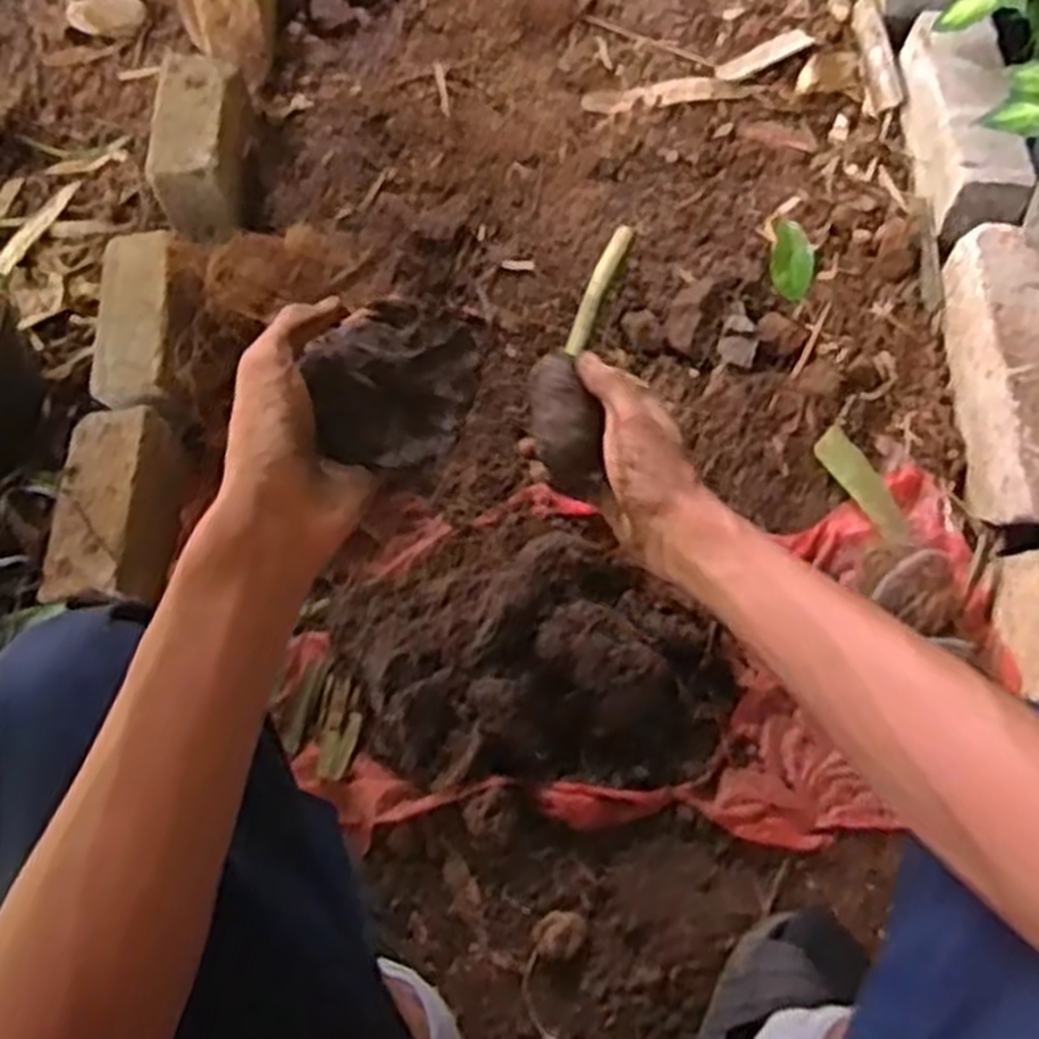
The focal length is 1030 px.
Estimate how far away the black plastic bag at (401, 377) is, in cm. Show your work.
Endpoints: (299, 369), (480, 369)
Actual size ≈ 9.0 cm
Size in pixels = 480 - 299 = 181 px
Depth = focal length * actual size / size in pixels = 1030 * 9.0 / 181 = 51.2 cm
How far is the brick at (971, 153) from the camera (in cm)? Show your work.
Endpoints: (924, 11), (983, 224)
Actual size ≈ 23.5 cm
Size in pixels = sqrt((983 - 924)^2 + (224 - 11)^2) = 221 px
Depth = focal length * actual size / size in pixels = 1030 * 23.5 / 221 = 109.5 cm
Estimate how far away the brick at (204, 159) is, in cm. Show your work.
Endpoints: (208, 57), (190, 240)
Actual size ≈ 20.6 cm
Size in pixels = sqrt((208 - 190)^2 + (240 - 57)^2) = 184 px
Depth = focal length * actual size / size in pixels = 1030 * 20.6 / 184 = 115.3 cm
